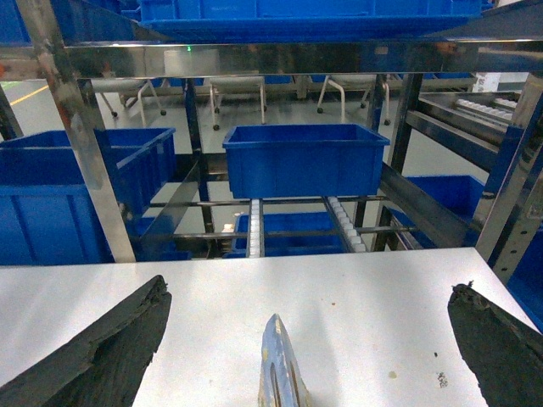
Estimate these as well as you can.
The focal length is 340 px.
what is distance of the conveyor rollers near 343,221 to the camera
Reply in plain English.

The camera is separated from the conveyor rollers near 343,221 by 86.9 cm.

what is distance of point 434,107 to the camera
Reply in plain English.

The camera is separated from point 434,107 by 104.4 cm.

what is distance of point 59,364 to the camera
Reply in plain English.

The camera is separated from point 59,364 by 6.5 cm.

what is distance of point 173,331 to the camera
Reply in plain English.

The camera is separated from point 173,331 by 48.0 cm.

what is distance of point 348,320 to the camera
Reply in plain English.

The camera is separated from point 348,320 by 49.1 cm.

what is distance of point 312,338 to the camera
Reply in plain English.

The camera is separated from point 312,338 by 46.6 cm.

